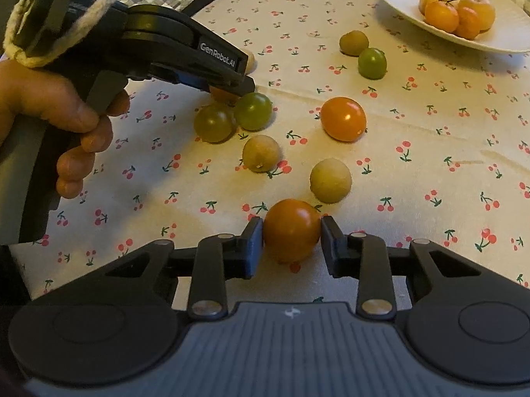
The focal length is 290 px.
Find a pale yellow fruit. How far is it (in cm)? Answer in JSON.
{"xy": [331, 177], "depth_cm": 17.5}
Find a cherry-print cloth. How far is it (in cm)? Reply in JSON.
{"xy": [479, 154], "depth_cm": 19.2}
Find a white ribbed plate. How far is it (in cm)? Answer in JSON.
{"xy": [514, 32], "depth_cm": 24.7}
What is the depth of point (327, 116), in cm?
20.6
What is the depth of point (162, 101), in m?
0.267
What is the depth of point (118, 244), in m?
0.179
